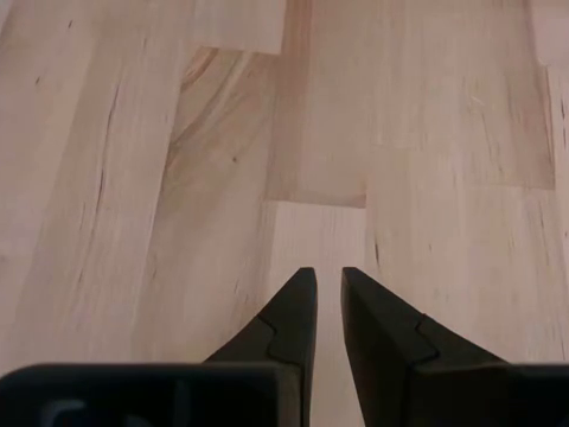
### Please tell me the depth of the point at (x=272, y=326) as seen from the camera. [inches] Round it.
3

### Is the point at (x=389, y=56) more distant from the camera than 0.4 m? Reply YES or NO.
NO

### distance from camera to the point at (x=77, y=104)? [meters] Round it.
0.18

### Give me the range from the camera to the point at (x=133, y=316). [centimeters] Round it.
15

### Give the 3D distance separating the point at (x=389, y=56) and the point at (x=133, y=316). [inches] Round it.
7

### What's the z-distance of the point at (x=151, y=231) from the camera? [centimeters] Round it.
16

